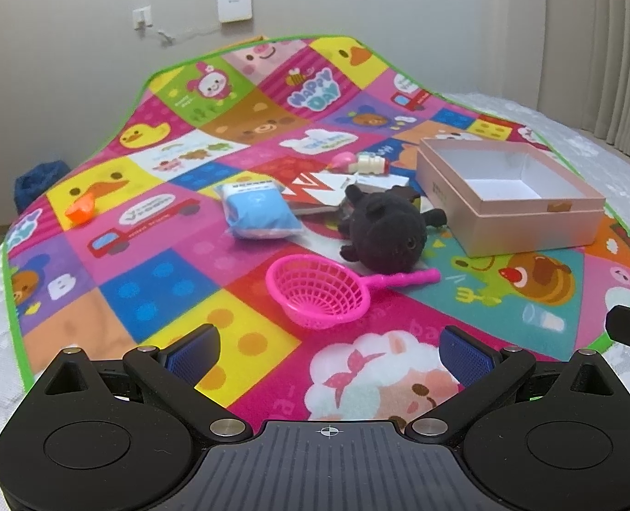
Prompt: From this vantage point, how far off is the spot at <61, 201>?
Response: 46.0 cm or so.

Prompt: Is the spot at <387, 94> nearer to the camera than the spot at <185, 184>, or the other way round?
Response: Should be the spot at <185, 184>.

Prompt: What's the as-the-crow-flies distance from the spot at <430, 70> to the spot at <61, 201>?
Response: About 139.6 cm.

Prompt: For the log: distance between the spot at <185, 184> and the spot at <304, 122>?
Response: My estimate is 36.4 cm.

Prompt: Pick the nearer of the spot at <304, 122> and the spot at <599, 336>.
Response: The spot at <599, 336> sits closer.

